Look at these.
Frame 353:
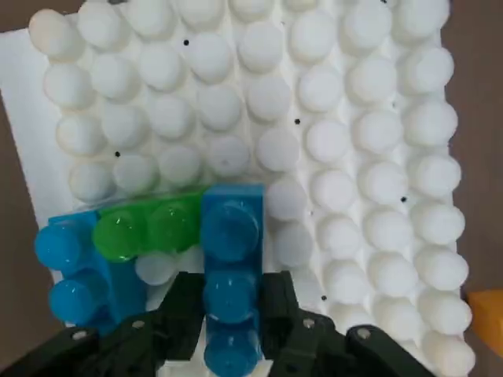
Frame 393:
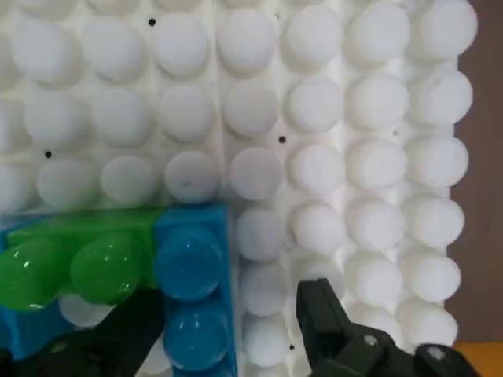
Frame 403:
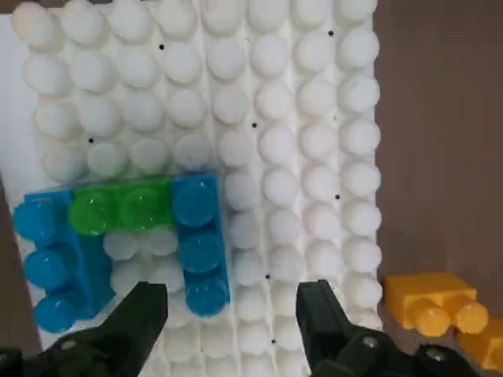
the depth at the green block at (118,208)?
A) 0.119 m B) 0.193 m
B)
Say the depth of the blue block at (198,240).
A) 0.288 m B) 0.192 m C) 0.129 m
B)
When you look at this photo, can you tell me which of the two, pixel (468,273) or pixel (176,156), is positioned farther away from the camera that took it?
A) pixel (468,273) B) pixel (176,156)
A)
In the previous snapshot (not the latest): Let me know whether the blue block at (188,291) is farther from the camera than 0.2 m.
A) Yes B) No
B)
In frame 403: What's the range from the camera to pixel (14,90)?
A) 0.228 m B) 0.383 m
A)
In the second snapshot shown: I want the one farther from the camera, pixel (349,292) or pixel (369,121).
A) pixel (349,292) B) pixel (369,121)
A)
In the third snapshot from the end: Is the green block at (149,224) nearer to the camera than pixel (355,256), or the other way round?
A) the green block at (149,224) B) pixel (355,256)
A)
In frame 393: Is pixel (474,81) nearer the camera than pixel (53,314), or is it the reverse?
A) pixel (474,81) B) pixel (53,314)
B)
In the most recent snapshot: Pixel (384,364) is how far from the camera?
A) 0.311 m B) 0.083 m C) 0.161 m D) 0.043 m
B)
